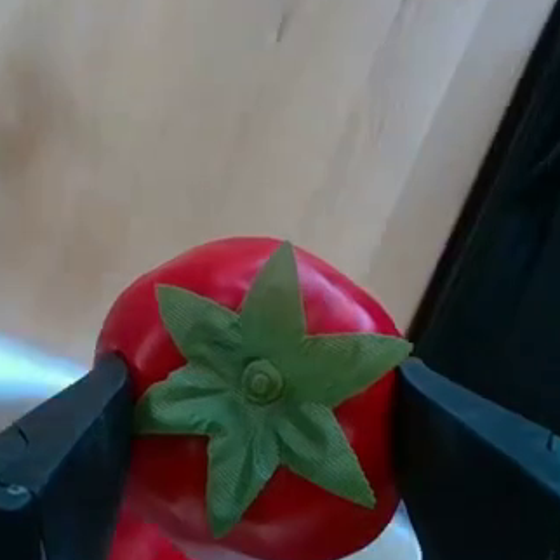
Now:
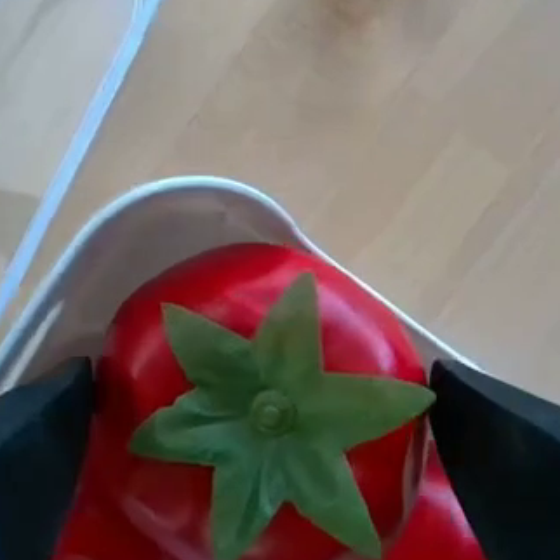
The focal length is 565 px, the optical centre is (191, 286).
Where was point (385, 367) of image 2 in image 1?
moved
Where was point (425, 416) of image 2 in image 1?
on the gripper
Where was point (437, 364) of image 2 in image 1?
on the gripper
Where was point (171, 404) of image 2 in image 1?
moved
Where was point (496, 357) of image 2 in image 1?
hidden
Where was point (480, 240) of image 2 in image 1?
hidden
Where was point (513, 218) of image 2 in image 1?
hidden
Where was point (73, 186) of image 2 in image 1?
out of view
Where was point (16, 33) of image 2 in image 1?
out of view
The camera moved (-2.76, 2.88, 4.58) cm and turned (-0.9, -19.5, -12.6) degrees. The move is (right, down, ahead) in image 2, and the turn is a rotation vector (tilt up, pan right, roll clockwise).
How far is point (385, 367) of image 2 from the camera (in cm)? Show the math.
Match in image 1: it moved, so can't triangulate
Depth ≈ 8.9 cm
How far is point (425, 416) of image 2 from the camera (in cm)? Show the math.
Match in image 1: it moves with the camera, so can't triangulate
Depth ≈ 9.2 cm
